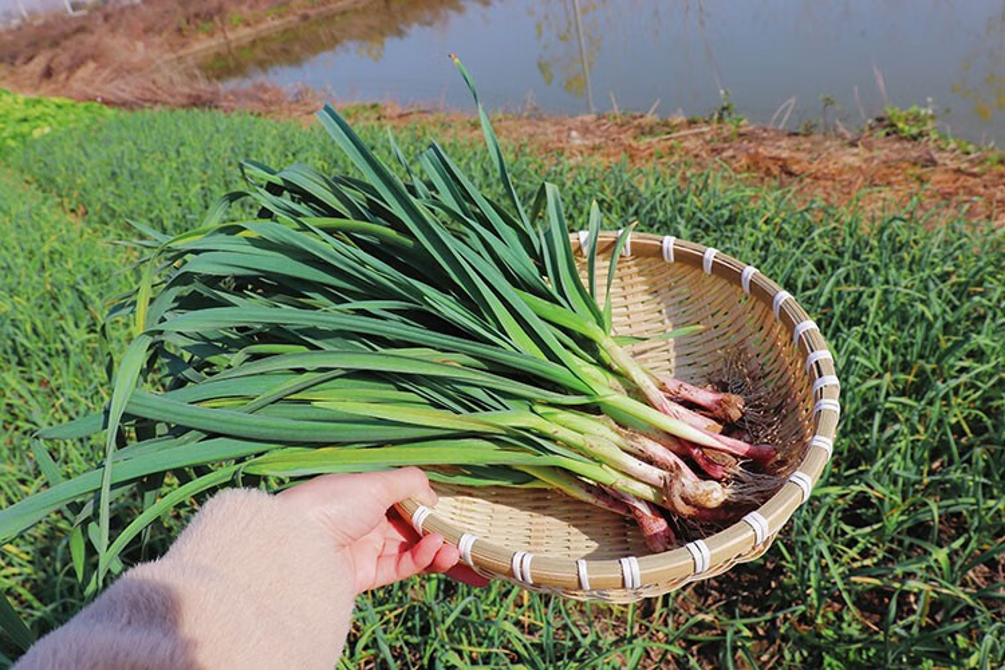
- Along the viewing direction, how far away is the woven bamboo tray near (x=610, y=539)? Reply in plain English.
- The camera is separated from the woven bamboo tray near (x=610, y=539) by 65.6 centimeters.
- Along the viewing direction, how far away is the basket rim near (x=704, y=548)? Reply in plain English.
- The camera is separated from the basket rim near (x=704, y=548) by 53.1 centimeters.
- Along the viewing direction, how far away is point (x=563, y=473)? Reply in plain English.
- The camera is separated from point (x=563, y=473) by 64.1 centimeters.
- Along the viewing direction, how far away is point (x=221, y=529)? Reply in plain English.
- The camera is separated from point (x=221, y=529) by 50.2 centimeters.
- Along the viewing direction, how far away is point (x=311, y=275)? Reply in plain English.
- The camera is separated from point (x=311, y=275) by 62.9 centimeters.
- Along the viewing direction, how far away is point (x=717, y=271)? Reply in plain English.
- The camera is separated from point (x=717, y=271) by 73.5 centimeters.
